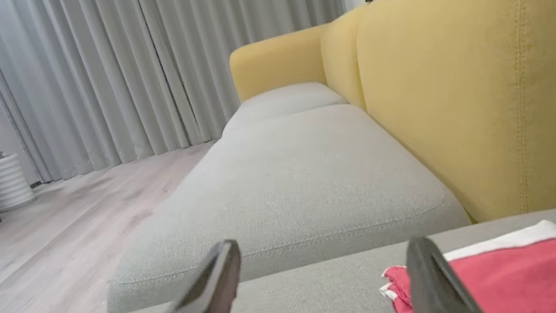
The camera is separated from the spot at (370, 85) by 1.4 meters.
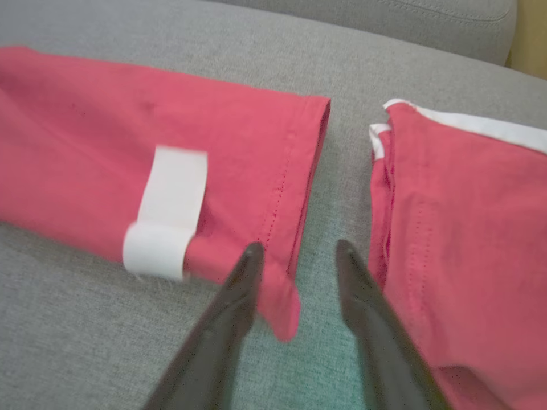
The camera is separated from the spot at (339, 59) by 0.2 meters.
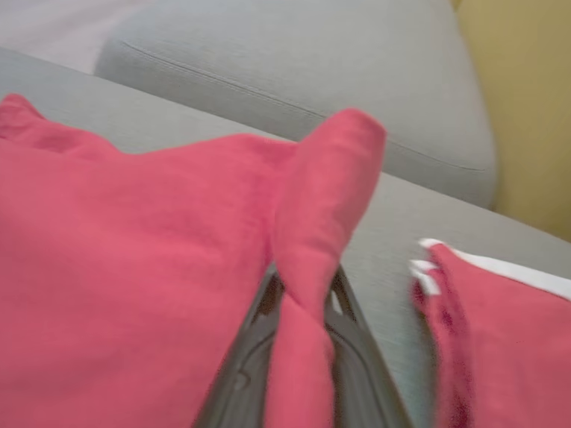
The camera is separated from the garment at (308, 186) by 0.1 meters.
